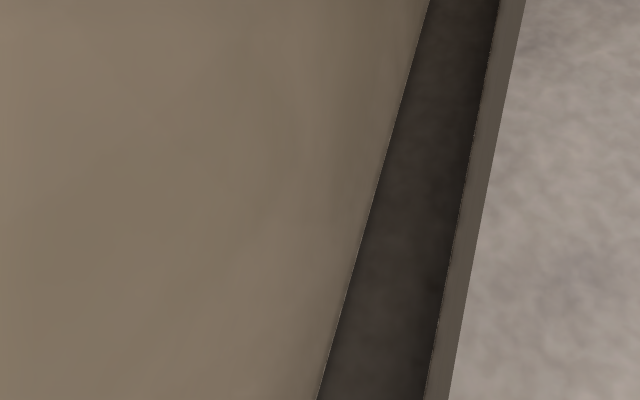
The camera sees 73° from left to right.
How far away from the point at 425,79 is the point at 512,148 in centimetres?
30.1

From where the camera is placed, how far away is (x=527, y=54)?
1.139 m

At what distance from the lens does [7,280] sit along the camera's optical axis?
211 millimetres

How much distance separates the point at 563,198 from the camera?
0.943 meters

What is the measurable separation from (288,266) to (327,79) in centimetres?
25.7

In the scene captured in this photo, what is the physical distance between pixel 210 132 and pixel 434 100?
89.4 centimetres

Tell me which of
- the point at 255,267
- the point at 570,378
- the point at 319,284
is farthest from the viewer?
the point at 570,378

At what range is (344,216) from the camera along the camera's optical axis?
0.811m

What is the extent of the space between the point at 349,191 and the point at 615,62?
794 mm

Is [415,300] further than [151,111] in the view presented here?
Yes

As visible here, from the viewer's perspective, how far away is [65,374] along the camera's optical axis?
255 millimetres

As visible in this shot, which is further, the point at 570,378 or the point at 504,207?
the point at 504,207

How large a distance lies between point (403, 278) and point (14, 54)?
2.739ft

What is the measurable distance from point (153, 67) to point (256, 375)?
1.315ft

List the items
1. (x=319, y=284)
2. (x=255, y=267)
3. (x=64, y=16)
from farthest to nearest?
(x=319, y=284), (x=255, y=267), (x=64, y=16)

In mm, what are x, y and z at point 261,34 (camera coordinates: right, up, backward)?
(-54, 152, -399)

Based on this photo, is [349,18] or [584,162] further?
[584,162]

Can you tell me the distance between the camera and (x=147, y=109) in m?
0.279

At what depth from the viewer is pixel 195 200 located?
0.348 meters

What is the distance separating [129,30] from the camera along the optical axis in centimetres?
25.4

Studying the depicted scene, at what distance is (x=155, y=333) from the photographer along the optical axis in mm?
330

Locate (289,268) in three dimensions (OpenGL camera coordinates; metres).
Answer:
(-0.041, -0.092, -0.581)

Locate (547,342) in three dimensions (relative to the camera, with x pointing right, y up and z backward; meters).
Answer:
(0.430, -0.269, -0.822)
